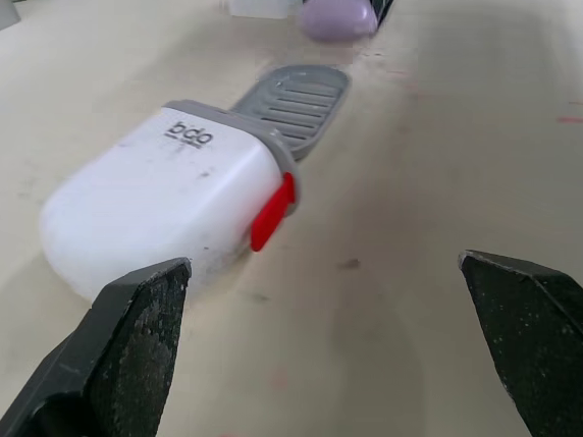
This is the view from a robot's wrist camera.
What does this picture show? A white plastic container with a grey rim and a red tab lies on a pale surface between two dark gripper fingers, with a few other objects at the far edge.
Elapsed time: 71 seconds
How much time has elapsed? 71 seconds
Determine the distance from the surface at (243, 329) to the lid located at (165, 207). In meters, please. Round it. About 0.05m, straight-line.
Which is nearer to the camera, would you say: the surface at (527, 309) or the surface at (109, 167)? Should be the surface at (527, 309).
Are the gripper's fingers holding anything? No, nothing.
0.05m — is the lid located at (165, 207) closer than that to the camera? Nope.
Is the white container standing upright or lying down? It is lying on its side.
